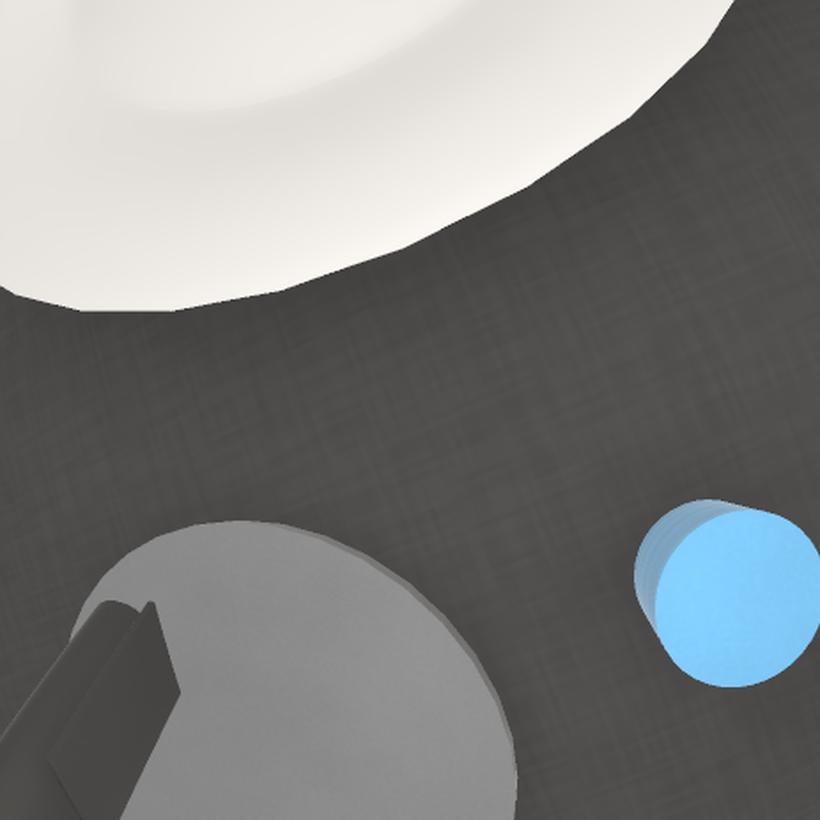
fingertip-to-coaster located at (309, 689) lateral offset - 4 cm to the left.
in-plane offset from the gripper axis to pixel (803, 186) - 5 cm to the right / 7 cm up.
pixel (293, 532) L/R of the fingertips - Left.
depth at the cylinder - 7 cm.
